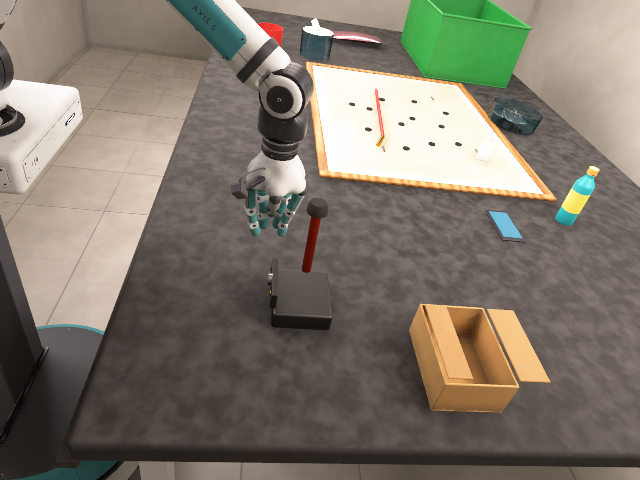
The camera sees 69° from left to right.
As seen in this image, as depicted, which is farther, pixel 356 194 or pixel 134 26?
pixel 134 26

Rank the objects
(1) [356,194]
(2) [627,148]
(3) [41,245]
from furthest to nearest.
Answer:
(2) [627,148], (3) [41,245], (1) [356,194]

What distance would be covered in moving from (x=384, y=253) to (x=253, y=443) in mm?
688

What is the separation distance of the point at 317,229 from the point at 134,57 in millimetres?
3984

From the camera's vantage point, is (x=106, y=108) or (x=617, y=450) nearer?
(x=617, y=450)

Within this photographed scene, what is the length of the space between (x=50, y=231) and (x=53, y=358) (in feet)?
3.41

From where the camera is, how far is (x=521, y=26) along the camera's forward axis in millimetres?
2609

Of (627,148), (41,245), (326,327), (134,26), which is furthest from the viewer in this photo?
(134,26)

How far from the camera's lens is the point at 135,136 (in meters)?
3.13

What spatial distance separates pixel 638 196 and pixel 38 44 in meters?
3.85

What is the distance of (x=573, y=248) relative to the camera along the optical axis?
5.134 feet

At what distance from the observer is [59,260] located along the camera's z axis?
213.7cm

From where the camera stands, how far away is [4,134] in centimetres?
82.9

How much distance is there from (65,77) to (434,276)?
357.3cm

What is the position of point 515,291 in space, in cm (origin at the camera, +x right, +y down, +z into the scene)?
(55.9, 14.7, 133.9)

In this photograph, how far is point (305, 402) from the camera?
0.95m

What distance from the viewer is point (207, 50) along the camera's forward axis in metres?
4.38

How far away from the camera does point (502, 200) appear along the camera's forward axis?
1746mm

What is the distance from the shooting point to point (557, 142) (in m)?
2.29

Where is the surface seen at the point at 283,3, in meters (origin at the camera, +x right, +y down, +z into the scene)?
(-0.325, -2.108, 4.173)

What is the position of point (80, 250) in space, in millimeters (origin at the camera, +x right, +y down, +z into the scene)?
(-1130, 50, 2208)

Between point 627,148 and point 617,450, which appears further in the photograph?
point 627,148

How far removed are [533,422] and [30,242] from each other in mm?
2206
